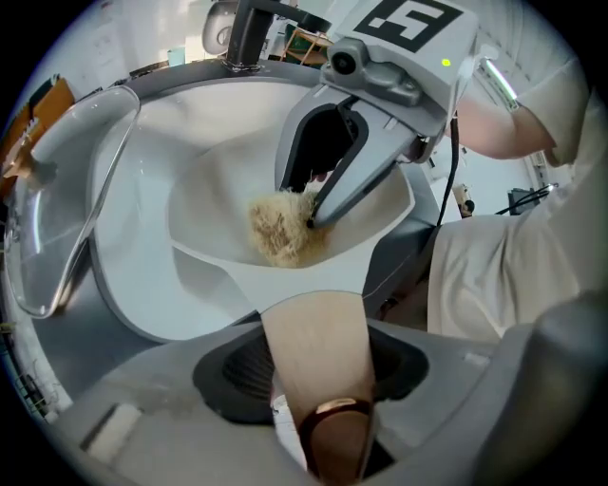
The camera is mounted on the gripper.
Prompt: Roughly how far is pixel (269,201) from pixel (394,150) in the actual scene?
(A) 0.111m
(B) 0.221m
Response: A

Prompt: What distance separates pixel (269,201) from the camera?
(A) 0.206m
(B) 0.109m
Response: B

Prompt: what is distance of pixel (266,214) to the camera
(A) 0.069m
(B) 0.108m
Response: B

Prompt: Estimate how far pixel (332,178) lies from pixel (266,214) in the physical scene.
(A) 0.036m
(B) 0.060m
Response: B

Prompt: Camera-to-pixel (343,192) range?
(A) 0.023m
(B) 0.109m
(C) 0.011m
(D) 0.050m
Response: B

